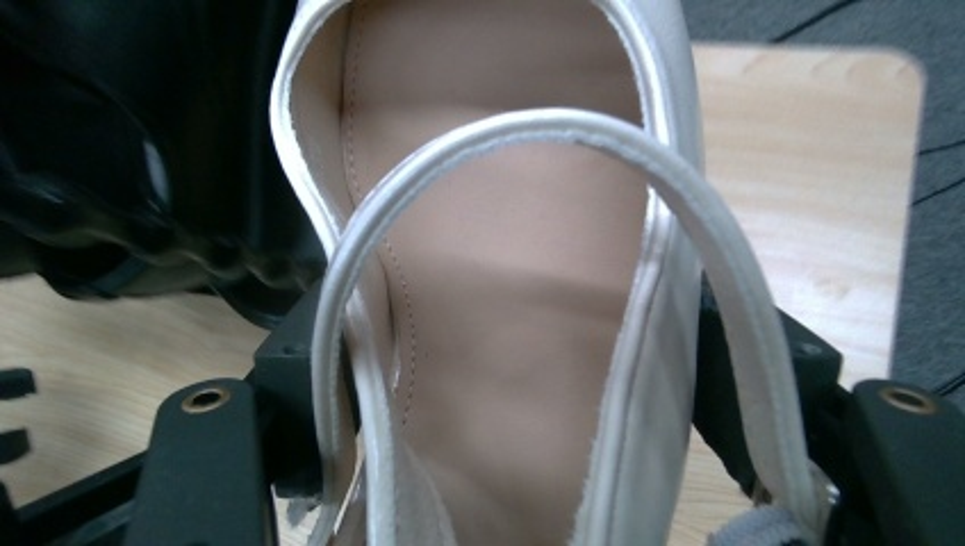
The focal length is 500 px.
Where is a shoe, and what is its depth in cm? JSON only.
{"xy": [513, 324], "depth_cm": 9.7}
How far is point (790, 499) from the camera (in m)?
0.06
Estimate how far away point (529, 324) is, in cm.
9.7
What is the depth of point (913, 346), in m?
0.83
